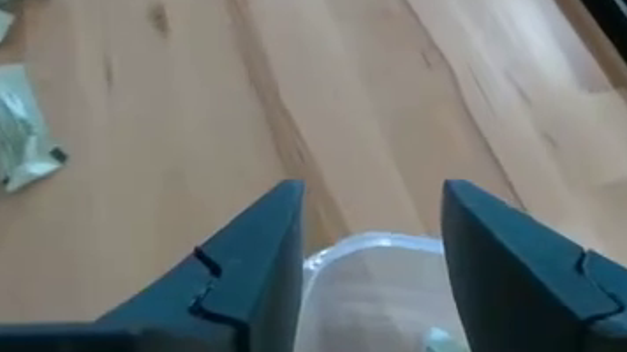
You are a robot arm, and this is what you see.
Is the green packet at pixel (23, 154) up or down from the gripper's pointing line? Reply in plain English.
In the gripper frame, the vertical direction toward the green packet at pixel (23, 154) is down.

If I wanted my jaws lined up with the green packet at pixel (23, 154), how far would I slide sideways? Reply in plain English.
The left/right displacement of the green packet at pixel (23, 154) relative to the tool tip is 131 mm to the left.

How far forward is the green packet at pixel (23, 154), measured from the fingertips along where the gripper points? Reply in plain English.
The along-axis distance from the fingertips to the green packet at pixel (23, 154) works out to 107 mm.

